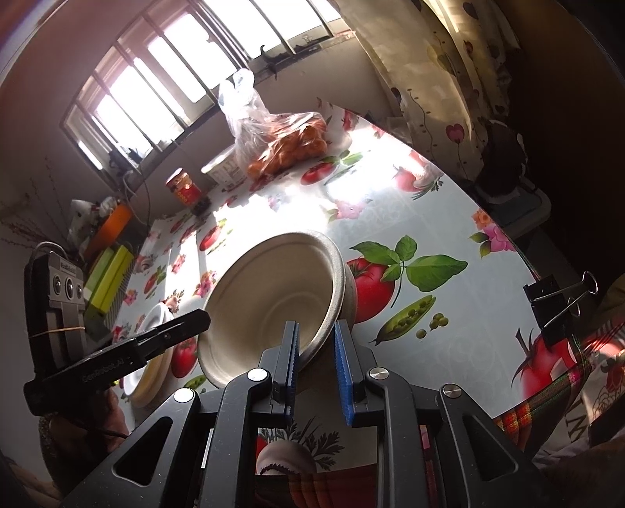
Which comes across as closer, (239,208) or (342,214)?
(342,214)

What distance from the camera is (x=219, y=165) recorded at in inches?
20.60

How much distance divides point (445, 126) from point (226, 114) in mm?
456

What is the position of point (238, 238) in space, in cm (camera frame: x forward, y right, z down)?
(38.4, -12.1, -4.4)

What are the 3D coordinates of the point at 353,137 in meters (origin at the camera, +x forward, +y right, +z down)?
(0.399, 0.078, -0.239)

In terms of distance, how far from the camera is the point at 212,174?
0.55m

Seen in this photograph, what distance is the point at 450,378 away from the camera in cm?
12.5

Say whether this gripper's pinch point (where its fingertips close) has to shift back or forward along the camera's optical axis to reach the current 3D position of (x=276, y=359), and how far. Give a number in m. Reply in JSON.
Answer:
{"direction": "back", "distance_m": 0.041}

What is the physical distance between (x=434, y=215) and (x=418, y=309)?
0.335 feet

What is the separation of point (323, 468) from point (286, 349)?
0.11 meters

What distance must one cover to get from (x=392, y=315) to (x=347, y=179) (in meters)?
0.22

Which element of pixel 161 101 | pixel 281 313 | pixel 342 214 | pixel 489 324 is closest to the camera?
pixel 489 324

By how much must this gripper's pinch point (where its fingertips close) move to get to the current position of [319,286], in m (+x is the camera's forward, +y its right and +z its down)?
(0.059, 0.005, -0.020)

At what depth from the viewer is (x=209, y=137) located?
66.0 centimetres

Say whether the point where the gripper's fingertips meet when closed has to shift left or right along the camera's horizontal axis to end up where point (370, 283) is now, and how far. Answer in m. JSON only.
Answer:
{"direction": "right", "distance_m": 0.050}

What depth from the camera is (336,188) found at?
1.080ft

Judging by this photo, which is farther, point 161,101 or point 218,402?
point 161,101

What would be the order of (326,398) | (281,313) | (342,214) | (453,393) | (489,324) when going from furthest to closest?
(342,214), (281,313), (326,398), (489,324), (453,393)

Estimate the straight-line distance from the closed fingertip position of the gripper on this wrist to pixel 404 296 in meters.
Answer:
0.09

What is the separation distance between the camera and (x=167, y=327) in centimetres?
15.2

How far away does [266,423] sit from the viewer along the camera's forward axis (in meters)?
0.07

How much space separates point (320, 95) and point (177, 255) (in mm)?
606

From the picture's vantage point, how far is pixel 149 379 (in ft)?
0.80

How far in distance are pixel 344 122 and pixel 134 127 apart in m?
0.74

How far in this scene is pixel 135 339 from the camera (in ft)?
0.38

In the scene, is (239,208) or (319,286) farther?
(239,208)

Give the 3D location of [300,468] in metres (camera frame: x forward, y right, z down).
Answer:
(0.128, -0.008, 0.147)
